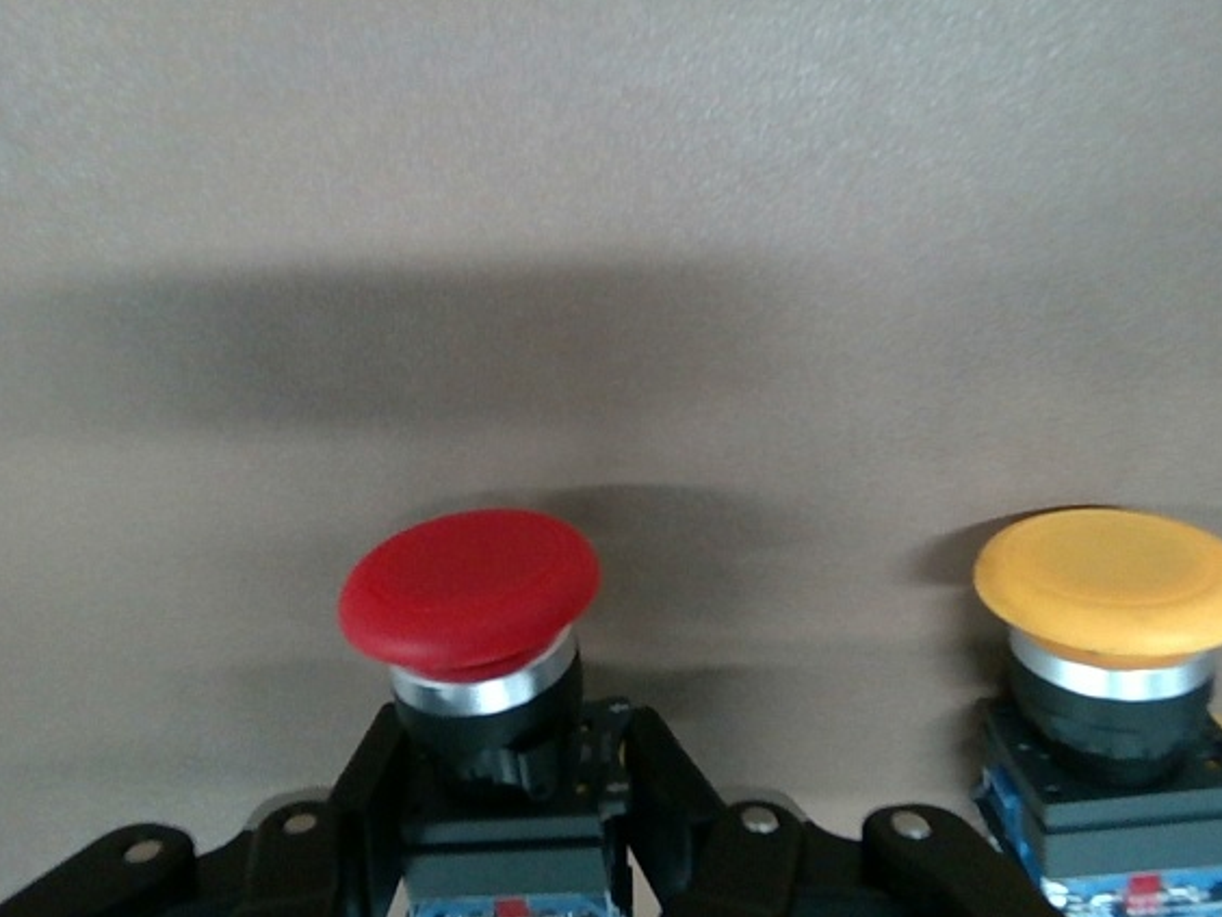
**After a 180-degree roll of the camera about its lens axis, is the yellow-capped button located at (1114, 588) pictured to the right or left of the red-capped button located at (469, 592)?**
left

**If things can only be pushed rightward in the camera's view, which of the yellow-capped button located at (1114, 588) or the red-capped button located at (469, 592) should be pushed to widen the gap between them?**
the yellow-capped button

